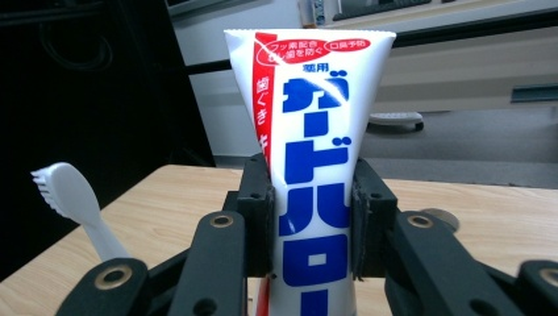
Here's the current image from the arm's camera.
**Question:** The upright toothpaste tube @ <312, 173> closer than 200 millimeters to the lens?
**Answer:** Yes.

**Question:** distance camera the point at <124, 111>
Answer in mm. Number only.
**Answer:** 1319

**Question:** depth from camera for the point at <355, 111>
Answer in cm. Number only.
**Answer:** 8.1

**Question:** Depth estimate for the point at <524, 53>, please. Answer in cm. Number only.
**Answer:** 98.6

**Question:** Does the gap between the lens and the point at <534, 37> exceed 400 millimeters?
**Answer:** Yes.

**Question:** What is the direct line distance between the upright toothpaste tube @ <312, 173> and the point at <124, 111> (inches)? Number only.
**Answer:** 57.1

